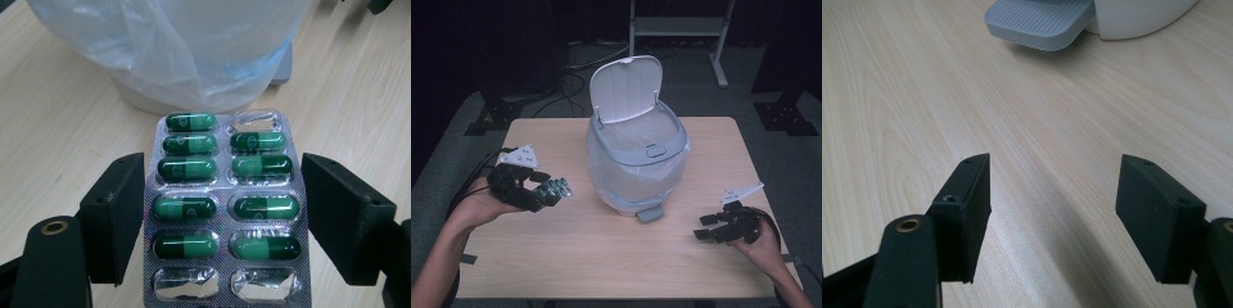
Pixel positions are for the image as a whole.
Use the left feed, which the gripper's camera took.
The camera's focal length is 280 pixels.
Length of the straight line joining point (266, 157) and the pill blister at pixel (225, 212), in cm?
Roughly 2.2 centimetres.

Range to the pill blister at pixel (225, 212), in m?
Roughly 0.085 metres.

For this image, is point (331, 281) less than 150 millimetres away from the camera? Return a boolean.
False

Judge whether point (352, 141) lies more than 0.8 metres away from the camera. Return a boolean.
False

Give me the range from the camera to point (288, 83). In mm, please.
Roughly 355 millimetres.

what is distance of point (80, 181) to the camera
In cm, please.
Roughly 30.1 centimetres.

